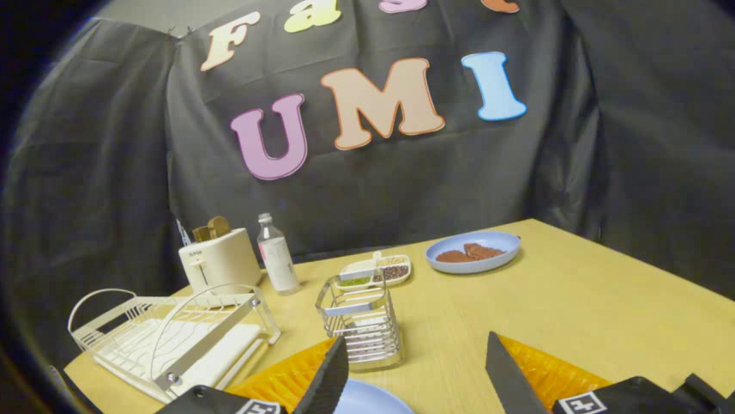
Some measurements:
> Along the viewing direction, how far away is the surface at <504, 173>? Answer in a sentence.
It's roughly 0.796 m from the lens.
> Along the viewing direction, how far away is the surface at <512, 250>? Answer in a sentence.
It's 0.464 m away.
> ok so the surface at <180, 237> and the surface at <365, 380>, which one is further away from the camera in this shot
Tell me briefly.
The surface at <180, 237>, I'd say.
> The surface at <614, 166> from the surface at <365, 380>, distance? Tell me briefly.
Approximately 0.989 m.
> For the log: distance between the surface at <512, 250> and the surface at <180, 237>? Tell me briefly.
Roughly 1.159 m.
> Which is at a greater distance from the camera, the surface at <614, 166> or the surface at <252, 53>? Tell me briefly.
Looks like the surface at <252, 53>.
